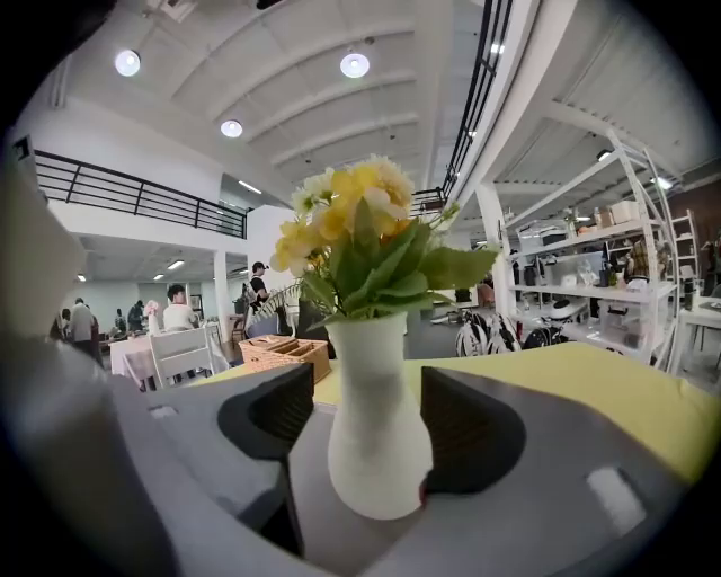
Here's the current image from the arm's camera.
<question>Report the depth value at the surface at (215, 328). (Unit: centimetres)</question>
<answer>353.5 centimetres</answer>
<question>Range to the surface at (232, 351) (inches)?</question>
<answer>109.9 inches</answer>
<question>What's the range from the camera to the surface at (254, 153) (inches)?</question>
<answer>177.6 inches</answer>
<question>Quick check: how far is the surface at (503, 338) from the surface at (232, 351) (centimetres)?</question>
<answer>421.0 centimetres</answer>
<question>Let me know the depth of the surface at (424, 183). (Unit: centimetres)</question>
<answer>652.4 centimetres</answer>
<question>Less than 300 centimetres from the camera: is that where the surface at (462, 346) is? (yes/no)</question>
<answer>yes</answer>
